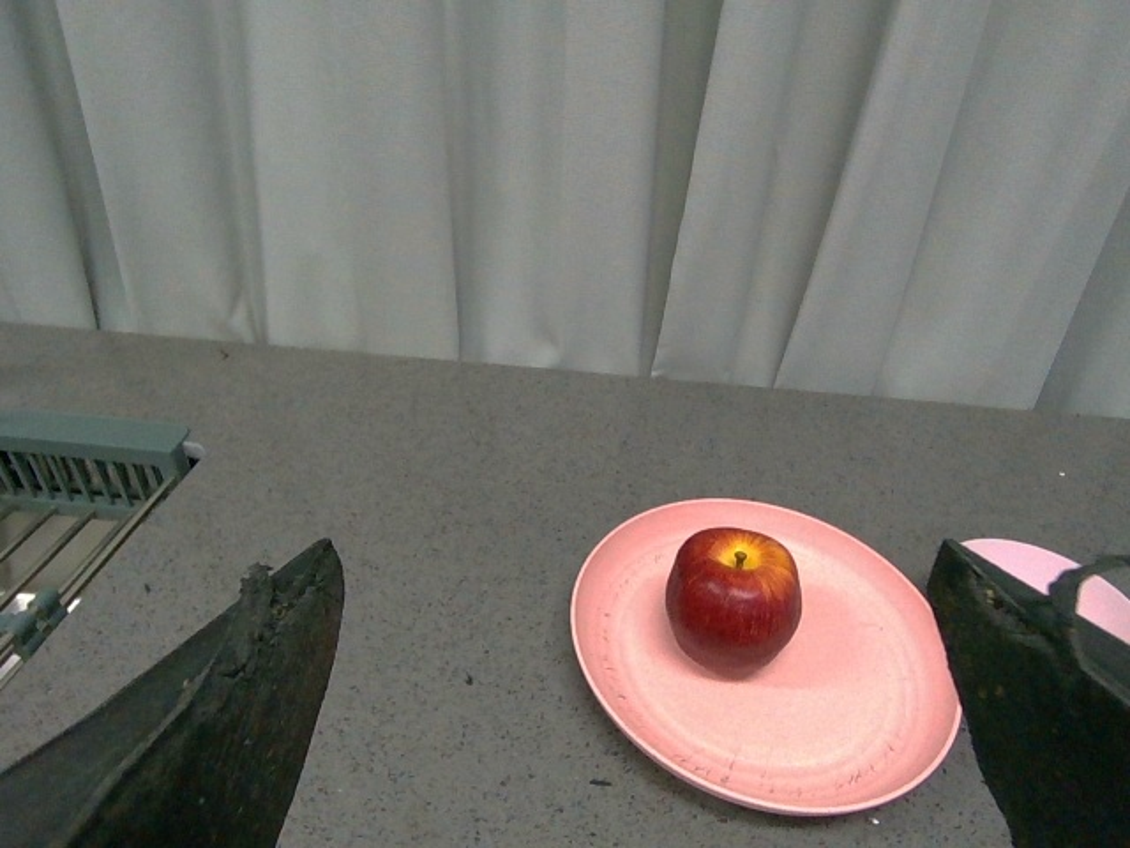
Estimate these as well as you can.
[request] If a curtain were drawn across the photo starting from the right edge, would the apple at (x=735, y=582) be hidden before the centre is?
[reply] yes
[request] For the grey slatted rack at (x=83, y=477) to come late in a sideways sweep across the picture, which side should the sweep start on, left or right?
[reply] right
